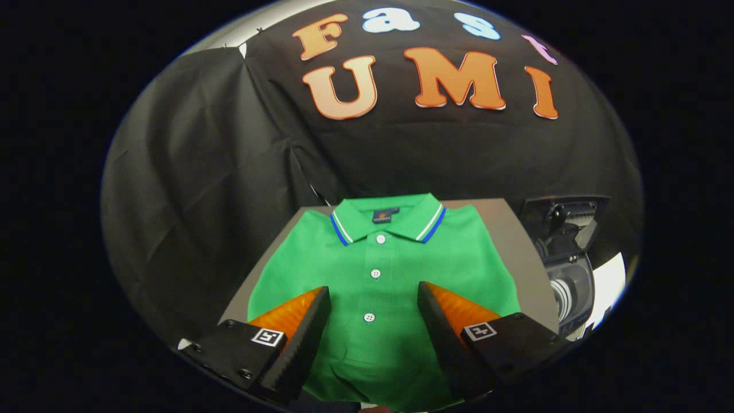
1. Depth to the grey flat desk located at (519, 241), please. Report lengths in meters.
0.204 meters
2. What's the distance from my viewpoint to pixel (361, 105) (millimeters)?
684 millimeters
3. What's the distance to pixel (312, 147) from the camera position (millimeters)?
907 millimeters
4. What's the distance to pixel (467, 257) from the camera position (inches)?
7.4 inches
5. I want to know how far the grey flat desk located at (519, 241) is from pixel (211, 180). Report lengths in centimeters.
96.6 centimeters
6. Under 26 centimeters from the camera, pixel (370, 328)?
Yes
